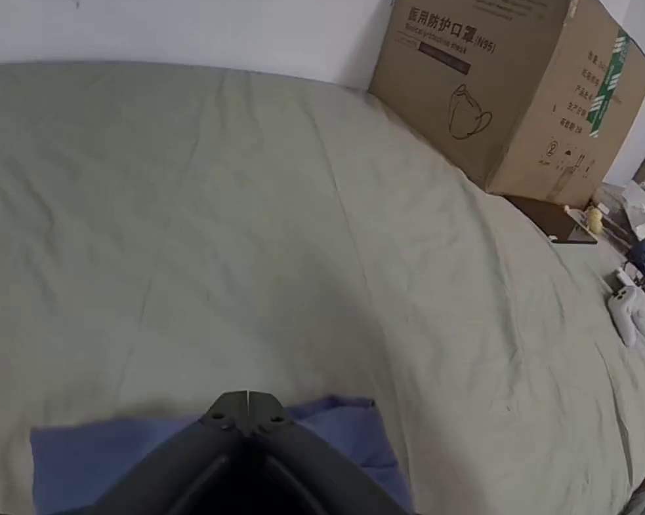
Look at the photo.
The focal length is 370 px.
**Question:** Depth of point (227,189) from the viewer (cm)? Format: JSON
**Answer:** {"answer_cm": 46.4}

**Question:** What is the depth value of point (74,312) (cm)? Format: JSON
**Answer:** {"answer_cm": 26.1}

**Question:** What depth does the camera see point (209,217) at (cm)? Format: JSON
**Answer:** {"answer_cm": 41.0}

**Question:** What depth would a depth sensor at the camera report for point (16,502) (cm)? Format: JSON
**Answer:** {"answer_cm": 14.2}

**Question:** Can you estimate how far point (74,312) is from point (209,217) (cm)? Format: JSON
**Answer:** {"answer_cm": 19.2}

**Question:** Point (464,170) is further than point (49,322) by how much (cm)? Format: JSON
**Answer:** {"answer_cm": 57.8}

